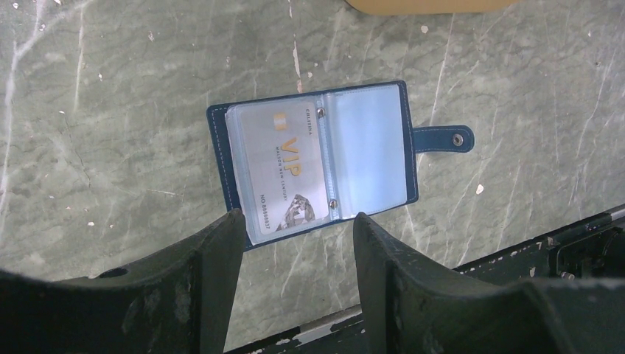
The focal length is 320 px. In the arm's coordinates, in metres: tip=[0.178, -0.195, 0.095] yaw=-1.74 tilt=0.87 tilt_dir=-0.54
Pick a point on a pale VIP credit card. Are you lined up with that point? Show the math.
Pale VIP credit card: pixel (278, 123)
Spot straight below the gripper: (259, 194)
Offset right in the image ≈ 0.013 m
Offset up in the image ≈ 0.048 m
Image right, in the arm's axes = (cos(yaw), sin(yaw)) = (cos(-1.74), sin(-1.74)) = (-0.168, -0.986)
Image up, in the arm's axes = (-sin(yaw), cos(yaw)) = (0.986, -0.168)
Move = offset right × image right + offset up × image up = 0.013 × (-0.168, -0.986) + 0.048 × (0.986, -0.168) = (0.045, -0.021) m
Goal = tip + move = (0.178, -0.195) + (0.045, -0.021) = (0.223, -0.216) m
Length of the move = √(0.045² + (-0.021)²) = 0.050 m
Lined up (within 0.02 m)? 0.050 ≥ 0.02, so no
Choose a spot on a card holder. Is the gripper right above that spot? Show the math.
Card holder: pixel (315, 149)
Spot straight below the gripper: (259, 194)
Offset right in the image ≈ 0.041 m
Offset up in the image ≈ 0.031 m
Image right, in the arm's axes = (cos(yaw), sin(yaw)) = (cos(-1.74), sin(-1.74)) = (-0.168, -0.986)
Image up, in the arm's axes = (-sin(yaw), cos(yaw)) = (0.986, -0.168)
Move = offset right × image right + offset up × image up = 0.041 × (-0.168, -0.986) + 0.031 × (0.986, -0.168) = (0.024, -0.046) m
Goal = tip + move = (0.178, -0.195) + (0.024, -0.046) = (0.202, -0.241) m
Length of the move = √(0.024² + (-0.046)²) = 0.052 m
Lined up (within 0.02 m)? 0.052 ≥ 0.02, so no
